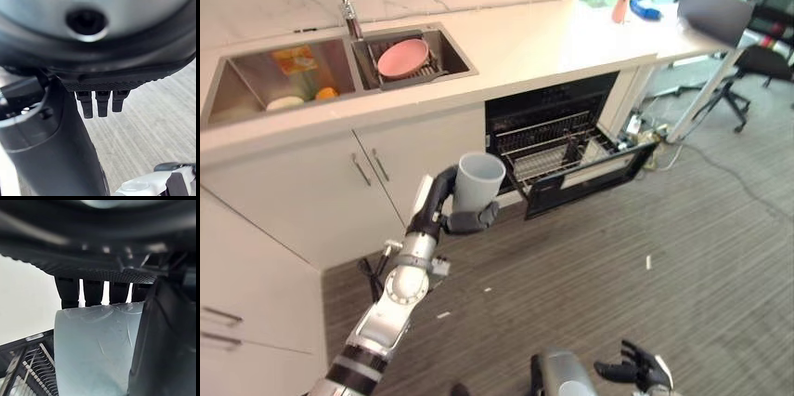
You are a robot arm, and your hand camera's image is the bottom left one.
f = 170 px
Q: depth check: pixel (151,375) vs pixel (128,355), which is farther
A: Pixel (128,355) is more distant.
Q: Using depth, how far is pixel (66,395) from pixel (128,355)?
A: I'd say 0.044 m.
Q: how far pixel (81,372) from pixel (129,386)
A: Somewhere around 0.033 m.
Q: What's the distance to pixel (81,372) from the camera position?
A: The depth is 0.097 m.
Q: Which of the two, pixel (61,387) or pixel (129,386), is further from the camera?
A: The more distant is pixel (61,387).
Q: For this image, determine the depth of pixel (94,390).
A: 0.095 m.
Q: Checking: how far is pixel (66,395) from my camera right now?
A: About 0.097 m.
